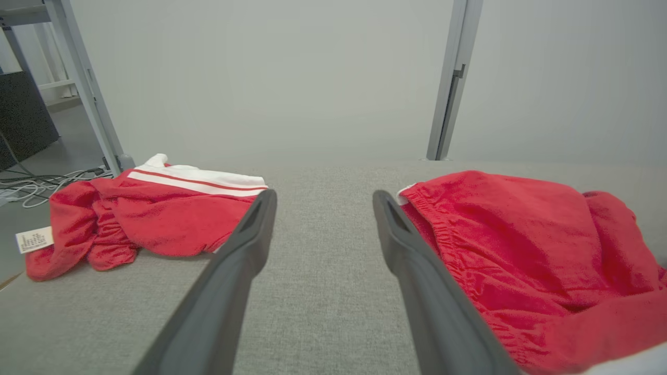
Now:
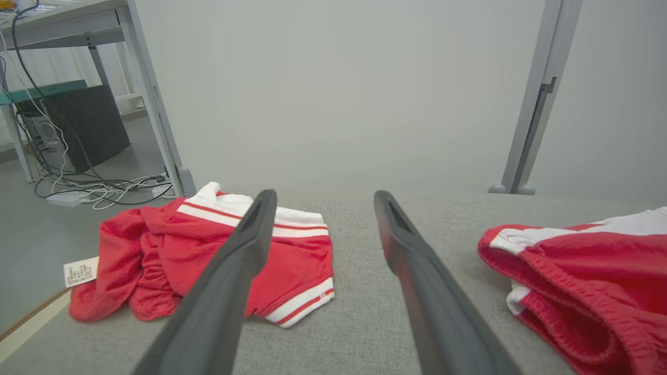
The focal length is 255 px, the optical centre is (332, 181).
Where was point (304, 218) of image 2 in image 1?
[247, 181]
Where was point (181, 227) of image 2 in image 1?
[132, 190]
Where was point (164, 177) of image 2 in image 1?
[104, 169]
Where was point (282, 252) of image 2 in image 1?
[228, 205]
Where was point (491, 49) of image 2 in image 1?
[412, 38]
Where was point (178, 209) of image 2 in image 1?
[128, 175]
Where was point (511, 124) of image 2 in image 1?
[433, 104]
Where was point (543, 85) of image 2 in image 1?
[455, 71]
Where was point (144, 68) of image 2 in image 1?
[74, 51]
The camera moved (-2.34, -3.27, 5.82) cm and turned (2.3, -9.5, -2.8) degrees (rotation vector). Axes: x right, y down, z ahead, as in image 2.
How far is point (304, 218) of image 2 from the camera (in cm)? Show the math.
Same point in image 1: (247, 181)
Lens distortion: small
Corrected for the turn = (247, 181) rotated by (-2.3, 9.5, 2.8) degrees = (292, 188)
Disparity in y = 188 − 218 = -30 px
Pixels from centre = 188 − 181 = 7 px
Depth = (focal length × move down − pixels from centre × move ahead) / disparity = (255 × (-3.27) − 7 × 5.82) / (-30) = (-833.85 − 40.74) / (-30) = -874.59 / (-30) = 29.2 cm
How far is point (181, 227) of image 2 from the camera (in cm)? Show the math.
Same point in image 1: (132, 190)
Lens distortion: small
Corrected for the turn = (132, 190) rotated by (-2.3, 9.5, 2.8) degrees = (192, 191)
Disparity in y = 191 − 227 = -36 px
Pixels from centre = 191 − 181 = 10 px
Depth = (focal length × move down − pixels from centre × move ahead) / disparity = (255 × (-3.27) − 10 × 5.82) / (-36) = (-833.85 − 58.2) / (-36) = -892.05 / (-36) = 24.8 cm
